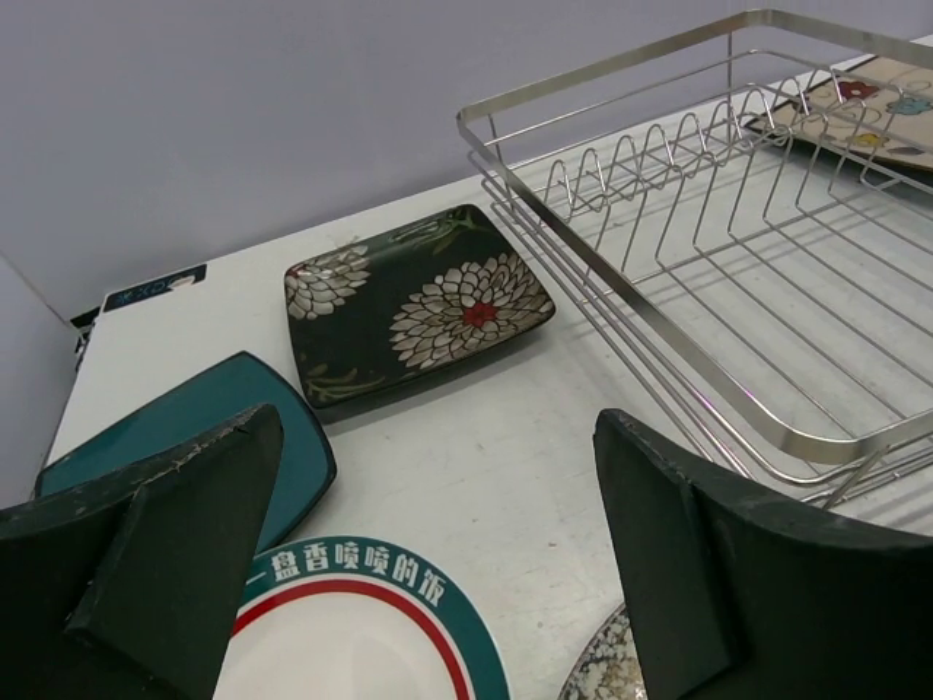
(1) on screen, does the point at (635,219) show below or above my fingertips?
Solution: Above
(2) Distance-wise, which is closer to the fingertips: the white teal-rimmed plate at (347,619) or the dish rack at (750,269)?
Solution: The white teal-rimmed plate
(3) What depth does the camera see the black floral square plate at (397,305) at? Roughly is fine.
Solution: About 479 millimeters
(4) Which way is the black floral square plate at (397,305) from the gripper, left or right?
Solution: Left
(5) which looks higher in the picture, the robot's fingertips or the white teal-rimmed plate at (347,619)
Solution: The robot's fingertips
